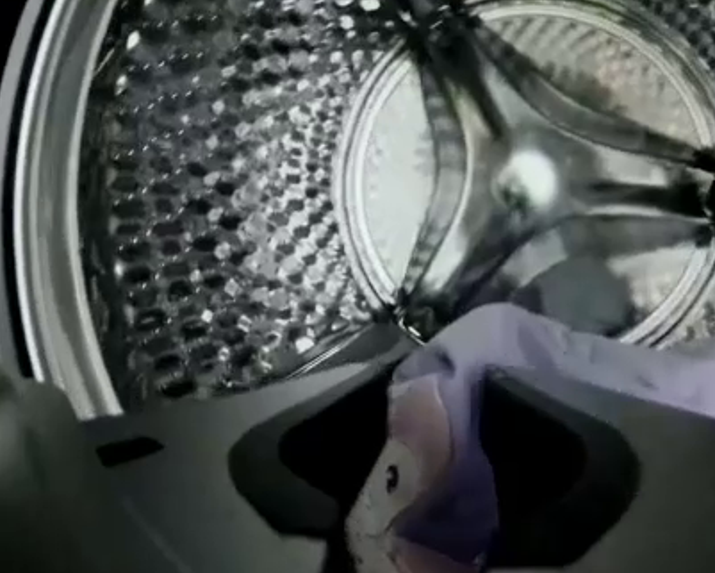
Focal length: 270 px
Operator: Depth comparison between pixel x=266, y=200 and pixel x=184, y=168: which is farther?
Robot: pixel x=266, y=200
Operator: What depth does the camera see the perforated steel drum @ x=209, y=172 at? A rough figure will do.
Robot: 0.24 m
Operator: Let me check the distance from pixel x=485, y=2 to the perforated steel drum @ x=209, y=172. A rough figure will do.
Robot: 0.40 m
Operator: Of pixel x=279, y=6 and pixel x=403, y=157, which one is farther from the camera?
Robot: pixel x=403, y=157
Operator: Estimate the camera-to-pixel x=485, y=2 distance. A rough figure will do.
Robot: 0.21 m
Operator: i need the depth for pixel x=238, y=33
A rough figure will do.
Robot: 0.18 m
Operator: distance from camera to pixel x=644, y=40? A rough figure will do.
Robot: 0.11 m
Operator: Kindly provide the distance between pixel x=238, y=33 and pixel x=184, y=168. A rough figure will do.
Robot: 0.13 m
